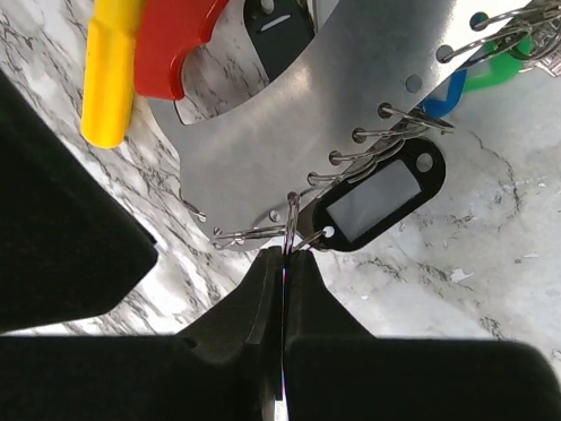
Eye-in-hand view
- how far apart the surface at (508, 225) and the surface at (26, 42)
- about 0.208 m
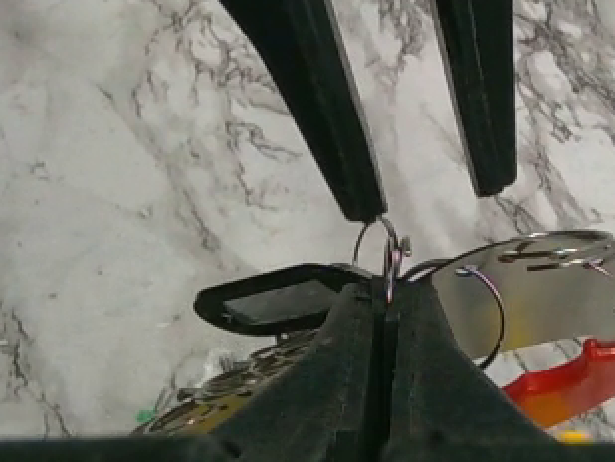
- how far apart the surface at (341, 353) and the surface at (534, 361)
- about 0.207 m
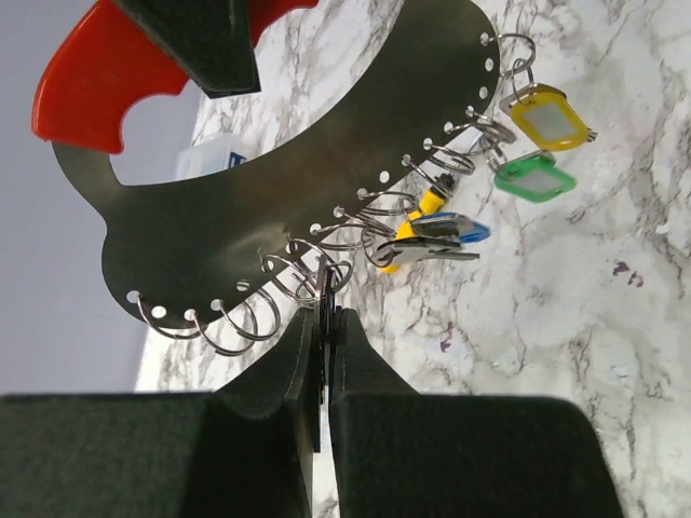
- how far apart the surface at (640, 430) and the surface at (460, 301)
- about 0.142 m
